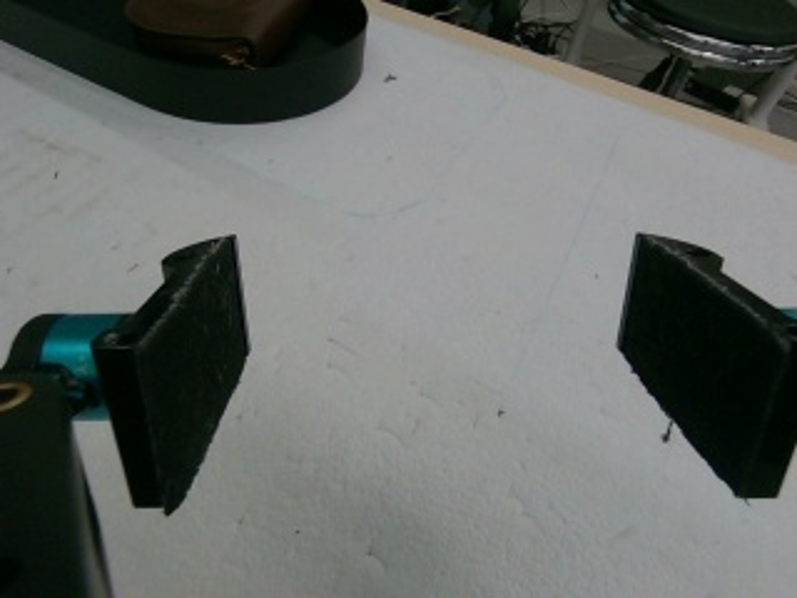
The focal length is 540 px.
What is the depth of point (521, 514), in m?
0.16
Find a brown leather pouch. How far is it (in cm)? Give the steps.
Position in the image: (235, 31)
Edges: (135, 33), (292, 33)
Size in pixels = 292 - 135 = 157 px
Physical size ≈ 8.5 cm
Depth = focal length × physical size / size in pixels = 540 × 8.5 / 157 = 29.2 cm
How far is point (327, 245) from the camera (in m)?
0.23
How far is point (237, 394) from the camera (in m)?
0.18
